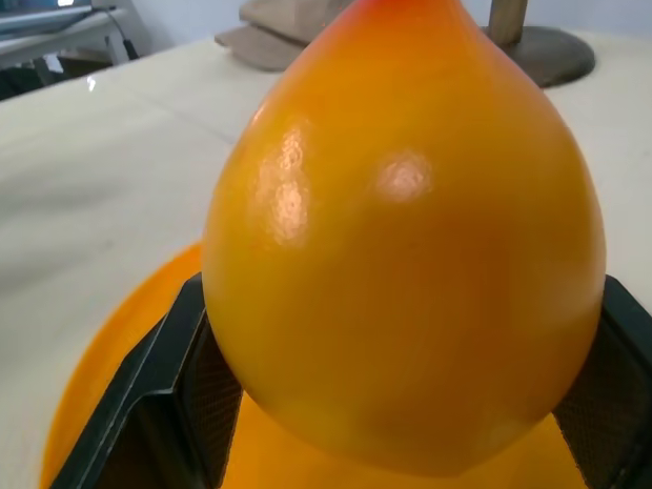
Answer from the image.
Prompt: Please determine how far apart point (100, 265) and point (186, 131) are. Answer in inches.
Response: 7.1 inches

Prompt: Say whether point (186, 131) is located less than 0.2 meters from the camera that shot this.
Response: no

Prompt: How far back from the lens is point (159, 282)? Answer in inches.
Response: 7.7 inches

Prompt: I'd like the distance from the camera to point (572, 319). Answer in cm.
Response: 6.0 centimeters

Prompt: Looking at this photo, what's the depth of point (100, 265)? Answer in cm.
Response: 22.7 centimeters

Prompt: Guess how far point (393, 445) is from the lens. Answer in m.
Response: 0.061 meters

